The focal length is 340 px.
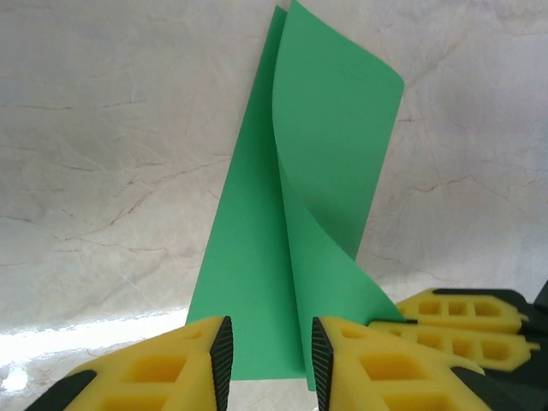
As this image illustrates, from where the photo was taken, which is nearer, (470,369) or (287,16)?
(470,369)

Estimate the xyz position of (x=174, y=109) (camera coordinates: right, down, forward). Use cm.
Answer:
(-4.1, -4.2, 14.5)

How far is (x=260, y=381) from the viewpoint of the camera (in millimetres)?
190

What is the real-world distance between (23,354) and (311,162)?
0.508 feet

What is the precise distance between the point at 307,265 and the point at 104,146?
0.335 feet

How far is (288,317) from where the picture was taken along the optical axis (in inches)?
7.54

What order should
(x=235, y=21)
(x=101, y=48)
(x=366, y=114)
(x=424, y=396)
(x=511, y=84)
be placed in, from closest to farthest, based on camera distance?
(x=424, y=396) < (x=101, y=48) < (x=235, y=21) < (x=366, y=114) < (x=511, y=84)

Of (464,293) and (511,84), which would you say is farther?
(511,84)

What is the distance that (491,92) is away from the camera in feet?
0.836

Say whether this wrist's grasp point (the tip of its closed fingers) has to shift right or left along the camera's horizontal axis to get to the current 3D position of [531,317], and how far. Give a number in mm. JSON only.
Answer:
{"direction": "right", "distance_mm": 112}

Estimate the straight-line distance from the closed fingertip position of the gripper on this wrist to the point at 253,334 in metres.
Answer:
0.096

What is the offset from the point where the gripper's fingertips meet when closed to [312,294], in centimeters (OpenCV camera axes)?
(2.0, 0.7, 6.8)

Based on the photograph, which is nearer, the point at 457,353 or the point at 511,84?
the point at 457,353

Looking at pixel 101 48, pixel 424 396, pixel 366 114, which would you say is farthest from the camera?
pixel 366 114

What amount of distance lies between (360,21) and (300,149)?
80mm

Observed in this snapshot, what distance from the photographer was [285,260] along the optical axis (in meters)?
0.185

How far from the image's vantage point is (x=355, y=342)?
0.073 m

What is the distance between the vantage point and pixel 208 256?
0.163m

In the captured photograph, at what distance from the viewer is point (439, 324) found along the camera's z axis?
0.150 metres

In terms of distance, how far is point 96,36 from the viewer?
127 millimetres

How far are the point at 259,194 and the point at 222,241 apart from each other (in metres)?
0.030

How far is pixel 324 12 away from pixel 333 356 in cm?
17.0

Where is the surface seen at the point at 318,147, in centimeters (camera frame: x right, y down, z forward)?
(2.7, -3.2, 18.5)

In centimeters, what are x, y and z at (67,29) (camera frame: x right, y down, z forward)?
(-7.5, -6.5, 12.3)

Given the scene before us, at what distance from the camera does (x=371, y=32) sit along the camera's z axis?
0.191 m

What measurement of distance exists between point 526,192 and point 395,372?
315 mm

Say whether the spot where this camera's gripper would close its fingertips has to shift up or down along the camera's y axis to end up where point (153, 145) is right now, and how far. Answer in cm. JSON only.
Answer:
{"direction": "up", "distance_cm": 6.1}
